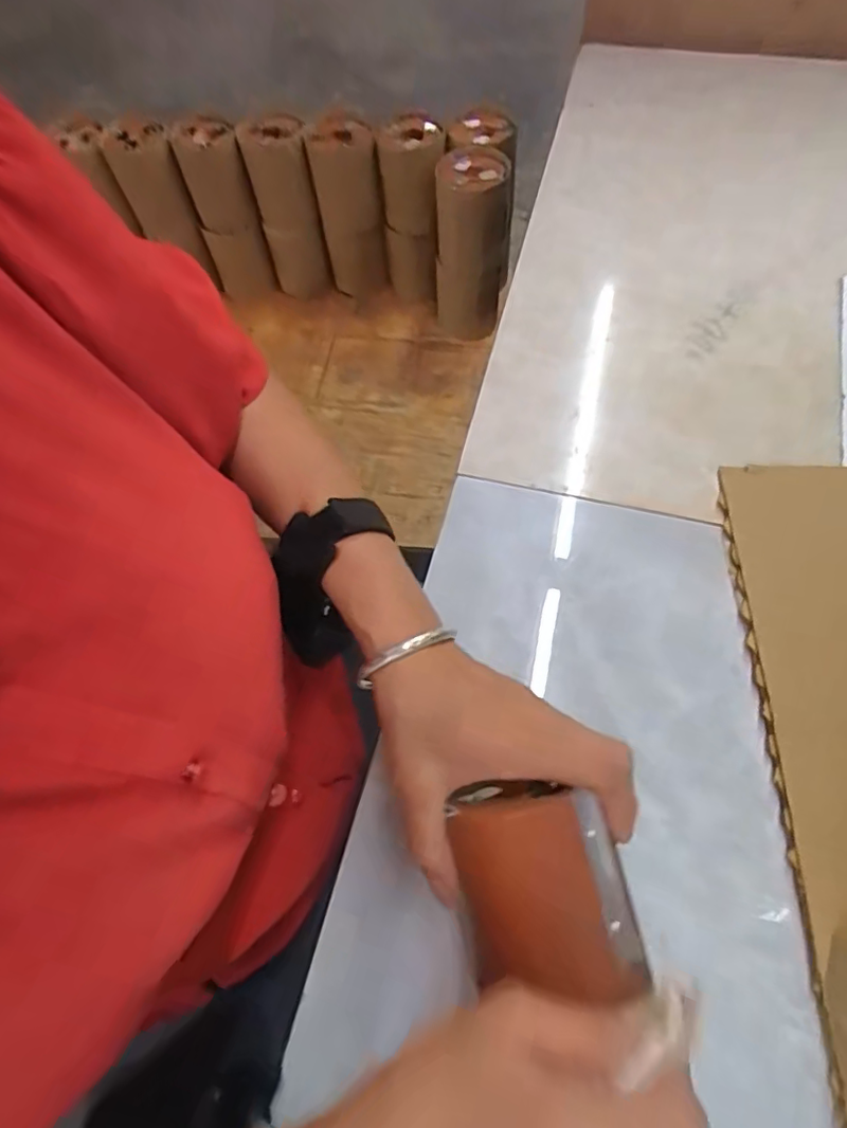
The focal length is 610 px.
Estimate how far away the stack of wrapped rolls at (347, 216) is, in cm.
83.3
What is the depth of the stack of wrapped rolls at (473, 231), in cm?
79.0
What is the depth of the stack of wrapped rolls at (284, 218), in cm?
83.8
